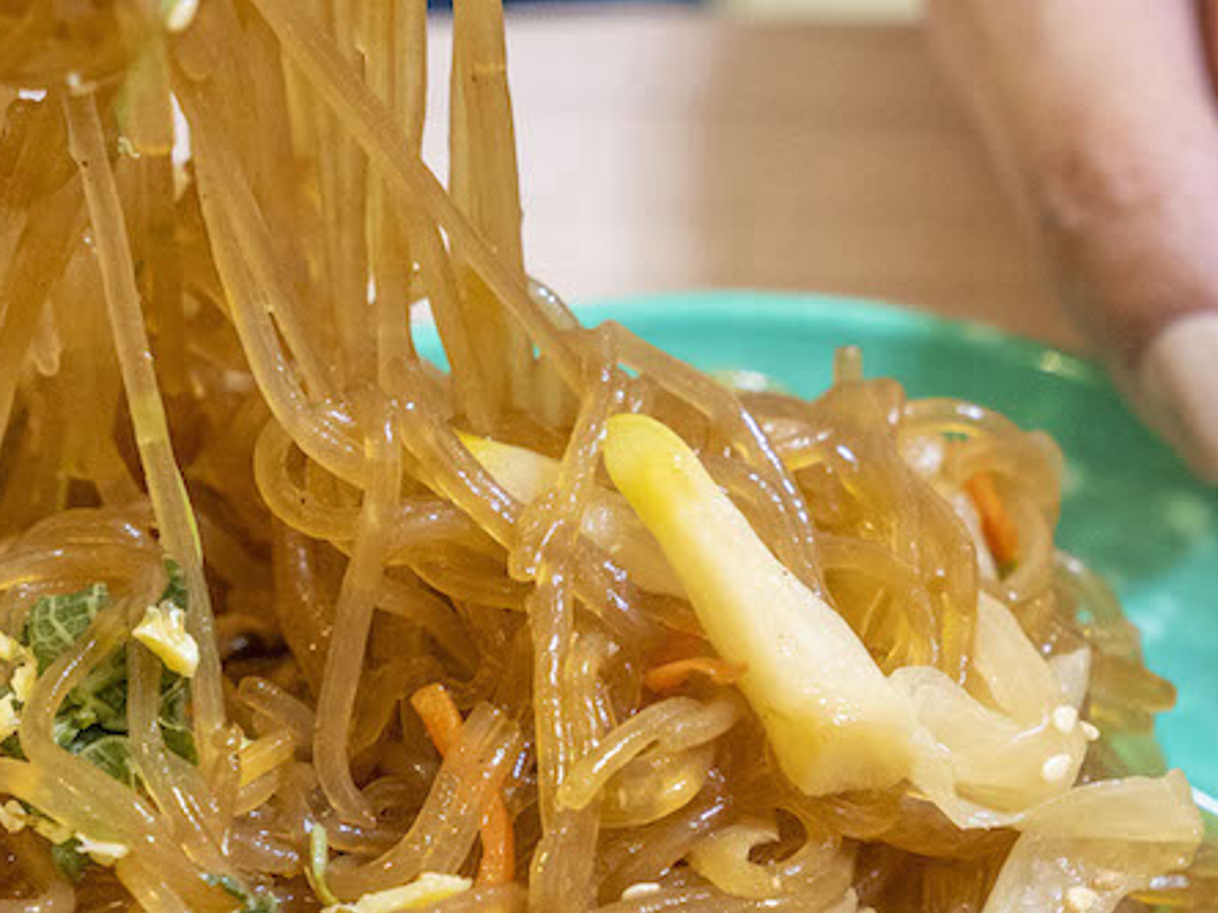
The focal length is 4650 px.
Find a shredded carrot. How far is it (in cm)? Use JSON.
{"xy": [495, 801], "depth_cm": 39.2}
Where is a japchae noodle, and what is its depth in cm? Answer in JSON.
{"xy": [248, 546], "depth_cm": 41.5}
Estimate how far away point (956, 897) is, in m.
0.398
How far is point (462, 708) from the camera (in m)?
0.403
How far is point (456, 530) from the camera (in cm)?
39.7
